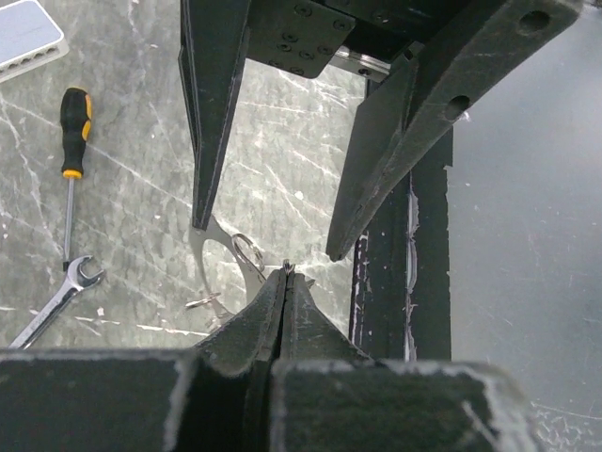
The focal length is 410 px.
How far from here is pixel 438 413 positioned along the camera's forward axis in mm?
31

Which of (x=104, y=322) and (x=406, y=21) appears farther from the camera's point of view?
(x=104, y=322)

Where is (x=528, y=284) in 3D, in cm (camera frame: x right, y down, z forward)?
(28.8, 7.4, 50.7)

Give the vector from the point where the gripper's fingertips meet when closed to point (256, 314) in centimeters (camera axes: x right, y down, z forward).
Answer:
(-0.7, 0.3, -5.0)

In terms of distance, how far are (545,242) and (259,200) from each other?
0.383 metres

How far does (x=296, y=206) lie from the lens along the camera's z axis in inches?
18.87

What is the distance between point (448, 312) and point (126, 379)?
48.3 centimetres

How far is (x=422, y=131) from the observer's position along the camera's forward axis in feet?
0.455

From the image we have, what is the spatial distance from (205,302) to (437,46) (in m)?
0.353

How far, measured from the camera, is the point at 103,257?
416 millimetres

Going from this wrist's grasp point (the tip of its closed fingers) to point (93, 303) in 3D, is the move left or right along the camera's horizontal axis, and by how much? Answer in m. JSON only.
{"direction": "left", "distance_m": 0.200}

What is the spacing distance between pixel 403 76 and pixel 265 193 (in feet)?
1.121

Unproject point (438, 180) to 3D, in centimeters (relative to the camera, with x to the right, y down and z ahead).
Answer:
(18.0, -6.0, 52.8)

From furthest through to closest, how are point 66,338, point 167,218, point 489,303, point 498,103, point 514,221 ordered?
point 498,103 > point 514,221 > point 489,303 > point 167,218 > point 66,338

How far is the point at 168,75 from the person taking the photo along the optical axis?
19.72 inches

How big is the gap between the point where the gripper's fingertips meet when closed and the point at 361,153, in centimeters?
5.9

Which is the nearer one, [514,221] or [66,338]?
[66,338]

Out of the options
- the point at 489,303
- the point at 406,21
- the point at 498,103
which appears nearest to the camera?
the point at 406,21

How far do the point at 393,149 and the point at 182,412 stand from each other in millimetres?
124

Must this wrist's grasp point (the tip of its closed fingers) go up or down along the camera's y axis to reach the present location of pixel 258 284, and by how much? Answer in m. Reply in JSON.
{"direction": "down", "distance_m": 0.045}

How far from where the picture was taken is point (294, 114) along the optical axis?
520 mm

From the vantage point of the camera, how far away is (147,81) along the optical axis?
0.492m

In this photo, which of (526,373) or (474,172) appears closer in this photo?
(526,373)

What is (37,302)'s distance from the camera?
390 mm

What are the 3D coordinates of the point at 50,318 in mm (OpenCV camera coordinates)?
(-238, 88, 385)

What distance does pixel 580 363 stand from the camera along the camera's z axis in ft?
1.598

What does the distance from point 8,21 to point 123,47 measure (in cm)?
11.9
